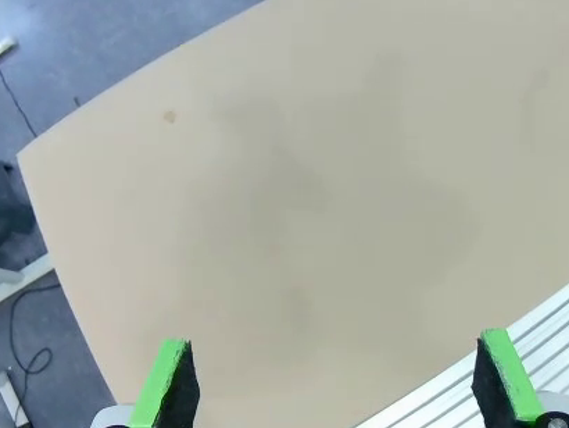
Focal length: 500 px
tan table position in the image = column 364, row 173
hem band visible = No
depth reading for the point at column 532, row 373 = 706 millimetres
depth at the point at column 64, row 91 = 1791 millimetres
